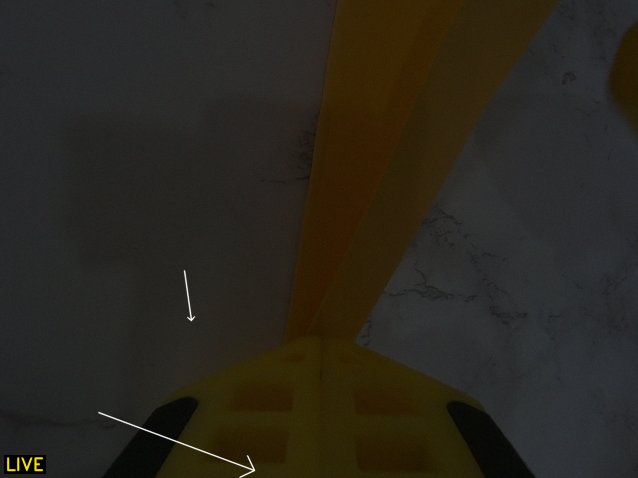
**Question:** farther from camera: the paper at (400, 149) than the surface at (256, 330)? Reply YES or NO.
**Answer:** YES

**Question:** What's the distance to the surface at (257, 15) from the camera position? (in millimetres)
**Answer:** Somewhere near 82 mm.

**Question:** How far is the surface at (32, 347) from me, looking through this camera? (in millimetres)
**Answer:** I'd say 62 mm.

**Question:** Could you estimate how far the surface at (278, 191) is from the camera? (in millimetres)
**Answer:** About 87 mm from the camera.

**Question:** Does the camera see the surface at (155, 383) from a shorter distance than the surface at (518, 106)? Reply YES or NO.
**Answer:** YES

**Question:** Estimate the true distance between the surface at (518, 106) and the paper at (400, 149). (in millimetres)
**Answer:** 71 mm or so.

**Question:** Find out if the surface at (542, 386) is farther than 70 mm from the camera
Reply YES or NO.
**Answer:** YES

